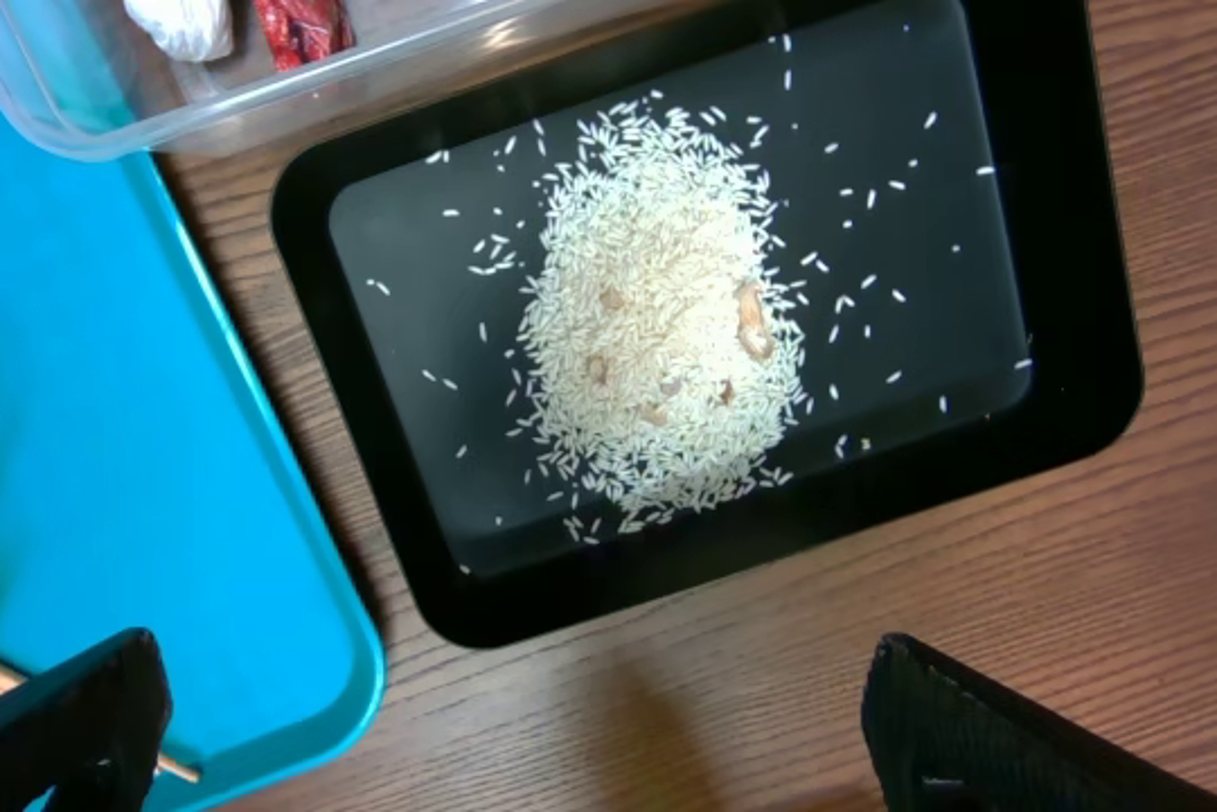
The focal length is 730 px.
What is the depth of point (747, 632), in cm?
31.0
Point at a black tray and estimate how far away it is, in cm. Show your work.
Pixel: (1060, 269)
Opposite edges: (344, 415), (1108, 162)
Span in pixels = √((1108 − 344)² + (415 − 162)²) = 805 px
Physical span ≈ 28.3 cm
Distance = focal length × physical span / span in pixels = 730 × 28.3 / 805 = 25.7 cm
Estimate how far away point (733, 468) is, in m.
0.30
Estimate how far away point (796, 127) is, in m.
0.27
